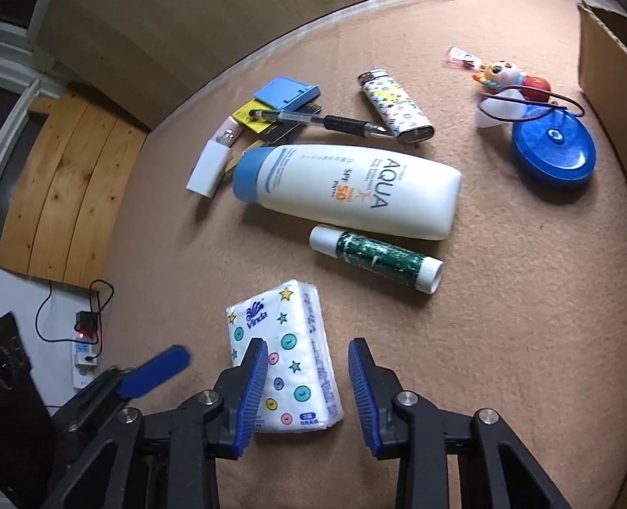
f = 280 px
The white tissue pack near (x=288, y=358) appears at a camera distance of 0.123 m.
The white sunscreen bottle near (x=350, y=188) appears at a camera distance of 0.129 m.
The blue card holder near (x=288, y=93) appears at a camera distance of 0.214 m.
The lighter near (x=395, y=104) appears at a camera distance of 0.138 m.
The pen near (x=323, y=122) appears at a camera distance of 0.171 m.
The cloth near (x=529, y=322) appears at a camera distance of 0.090 m.
